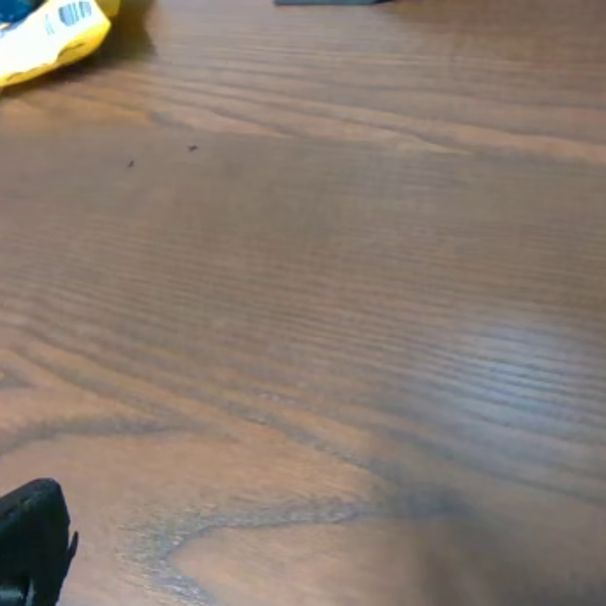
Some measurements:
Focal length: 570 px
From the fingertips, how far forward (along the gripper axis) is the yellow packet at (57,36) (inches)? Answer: Still 13.4 in.
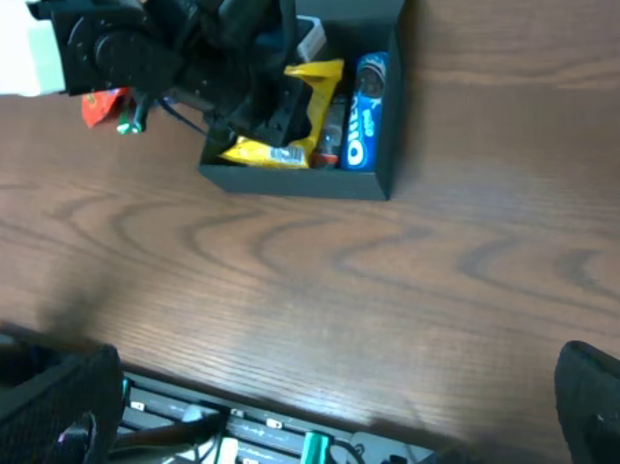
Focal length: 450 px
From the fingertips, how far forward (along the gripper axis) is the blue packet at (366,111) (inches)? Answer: Still 16.1 in.
